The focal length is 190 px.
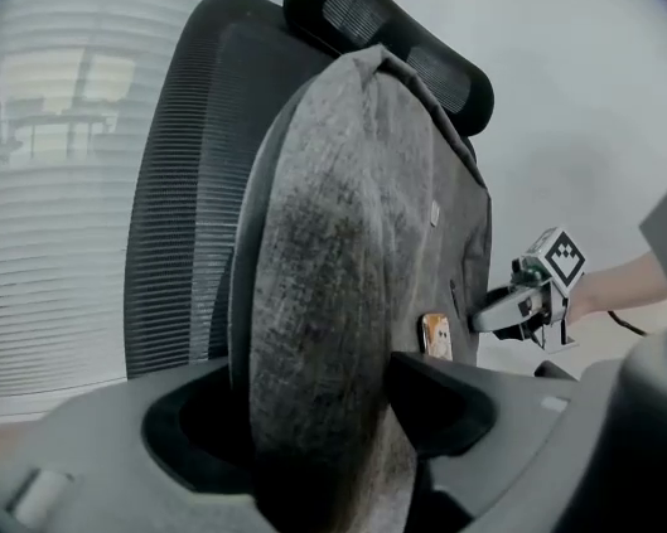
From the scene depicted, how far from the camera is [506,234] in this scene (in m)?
0.32

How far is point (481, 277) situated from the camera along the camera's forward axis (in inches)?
8.50

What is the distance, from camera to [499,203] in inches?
12.54

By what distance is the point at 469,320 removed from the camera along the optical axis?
8.05 inches

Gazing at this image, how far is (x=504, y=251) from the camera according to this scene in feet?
1.06

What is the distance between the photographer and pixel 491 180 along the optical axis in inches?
12.66
